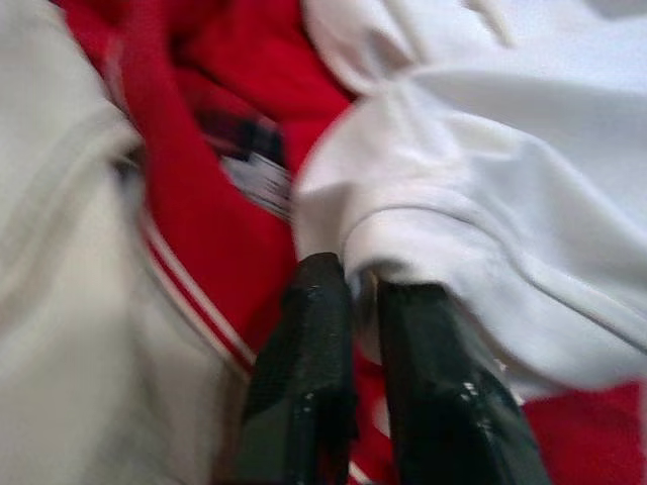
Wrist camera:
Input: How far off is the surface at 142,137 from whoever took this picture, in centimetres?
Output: From the viewpoint of this photo, the surface at 142,137 is 13.1 cm away.
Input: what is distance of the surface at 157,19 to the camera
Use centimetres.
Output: The surface at 157,19 lies at roughly 14.0 cm from the camera.
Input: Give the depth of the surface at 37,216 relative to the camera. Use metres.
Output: The range from the camera to the surface at 37,216 is 0.108 m.
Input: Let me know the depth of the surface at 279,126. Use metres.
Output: The range from the camera to the surface at 279,126 is 0.145 m.
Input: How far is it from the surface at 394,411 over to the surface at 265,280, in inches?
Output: The actual distance between the surface at 394,411 and the surface at 265,280 is close to 2.3 in.
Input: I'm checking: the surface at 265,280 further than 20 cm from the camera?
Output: nope
